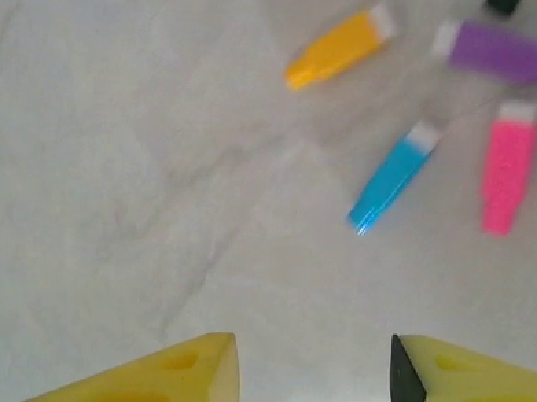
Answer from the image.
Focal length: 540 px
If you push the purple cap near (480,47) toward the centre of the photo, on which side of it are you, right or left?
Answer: right
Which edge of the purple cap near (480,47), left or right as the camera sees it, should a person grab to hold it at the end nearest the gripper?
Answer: left
